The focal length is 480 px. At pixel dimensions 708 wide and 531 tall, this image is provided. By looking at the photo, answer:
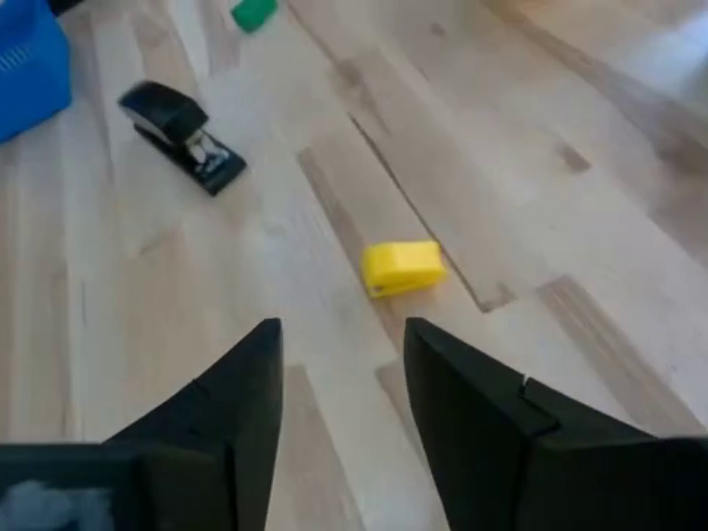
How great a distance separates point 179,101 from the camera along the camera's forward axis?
0.924 ft

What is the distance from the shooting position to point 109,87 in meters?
0.42

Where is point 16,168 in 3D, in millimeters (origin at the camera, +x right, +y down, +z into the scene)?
(-298, -86, 395)

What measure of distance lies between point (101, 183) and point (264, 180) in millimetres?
144

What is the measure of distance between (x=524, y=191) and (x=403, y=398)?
0.12 m

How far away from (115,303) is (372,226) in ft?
0.55

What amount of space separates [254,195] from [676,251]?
22.4 centimetres

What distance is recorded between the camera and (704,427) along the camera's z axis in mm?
186

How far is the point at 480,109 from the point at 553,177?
6.5cm

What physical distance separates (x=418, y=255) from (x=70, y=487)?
0.21m

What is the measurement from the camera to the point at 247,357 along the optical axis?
0.08 metres

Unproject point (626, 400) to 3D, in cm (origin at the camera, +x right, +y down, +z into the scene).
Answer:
(10.6, 5.3, 19.6)

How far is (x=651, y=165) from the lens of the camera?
0.802 feet

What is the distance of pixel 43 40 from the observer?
0.41m

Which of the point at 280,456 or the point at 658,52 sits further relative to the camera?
the point at 658,52

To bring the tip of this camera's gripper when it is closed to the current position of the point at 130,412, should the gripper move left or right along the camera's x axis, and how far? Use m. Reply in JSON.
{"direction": "left", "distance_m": 0.121}

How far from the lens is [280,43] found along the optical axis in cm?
38.0

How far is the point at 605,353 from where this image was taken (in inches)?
8.14

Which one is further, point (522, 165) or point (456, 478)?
point (522, 165)

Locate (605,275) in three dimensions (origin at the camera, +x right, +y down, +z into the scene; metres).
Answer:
(0.111, 0.004, 0.224)

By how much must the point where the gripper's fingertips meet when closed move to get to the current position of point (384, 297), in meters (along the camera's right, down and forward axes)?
(0.014, -0.002, 0.135)

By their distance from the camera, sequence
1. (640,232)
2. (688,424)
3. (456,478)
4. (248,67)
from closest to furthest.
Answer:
(456,478), (688,424), (640,232), (248,67)

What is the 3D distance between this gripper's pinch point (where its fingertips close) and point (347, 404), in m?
0.12

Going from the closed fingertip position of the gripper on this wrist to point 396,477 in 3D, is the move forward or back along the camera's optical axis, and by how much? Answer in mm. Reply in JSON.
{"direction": "forward", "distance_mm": 92}

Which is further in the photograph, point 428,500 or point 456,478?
point 428,500

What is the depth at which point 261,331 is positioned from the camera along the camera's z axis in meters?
0.10

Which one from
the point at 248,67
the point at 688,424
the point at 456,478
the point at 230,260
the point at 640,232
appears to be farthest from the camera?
the point at 248,67
